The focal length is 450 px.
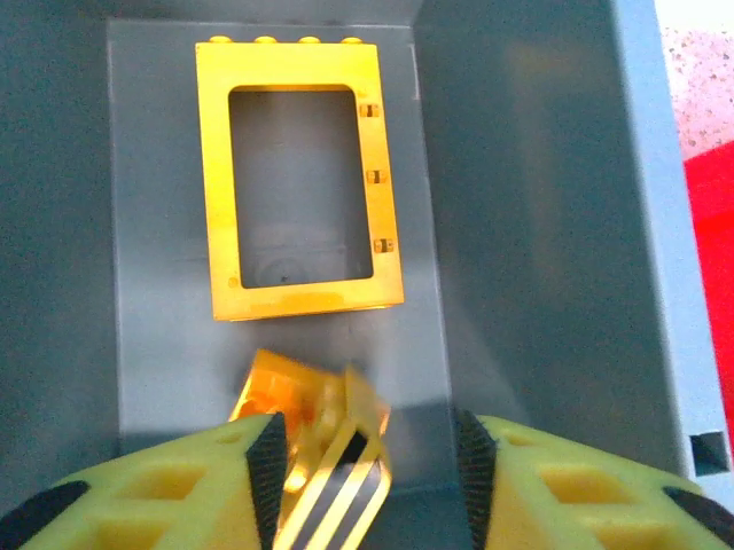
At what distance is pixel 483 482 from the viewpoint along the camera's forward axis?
7.9 cm

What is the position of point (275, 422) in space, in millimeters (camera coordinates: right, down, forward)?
(-18, 29, 87)

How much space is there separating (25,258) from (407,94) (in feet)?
0.499

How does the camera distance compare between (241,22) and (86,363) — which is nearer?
(86,363)

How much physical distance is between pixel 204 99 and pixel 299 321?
87mm

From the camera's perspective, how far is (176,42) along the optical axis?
179mm

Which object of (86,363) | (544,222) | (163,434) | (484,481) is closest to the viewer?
(484,481)

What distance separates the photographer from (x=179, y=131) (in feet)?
0.581

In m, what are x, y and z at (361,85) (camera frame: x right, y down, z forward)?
(-0.002, -0.068, 0.160)

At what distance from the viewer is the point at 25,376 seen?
11.0 centimetres

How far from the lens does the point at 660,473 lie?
6.5 centimetres

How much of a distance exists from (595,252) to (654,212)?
0.052 feet

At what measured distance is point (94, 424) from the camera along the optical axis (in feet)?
0.471

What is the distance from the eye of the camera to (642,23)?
8.6cm

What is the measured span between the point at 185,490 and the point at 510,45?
13.2cm

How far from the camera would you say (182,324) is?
0.171 m

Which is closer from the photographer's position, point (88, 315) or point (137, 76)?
point (88, 315)

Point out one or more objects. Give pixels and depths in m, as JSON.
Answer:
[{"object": "dark grey bin", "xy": [538, 206], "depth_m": 0.116}]
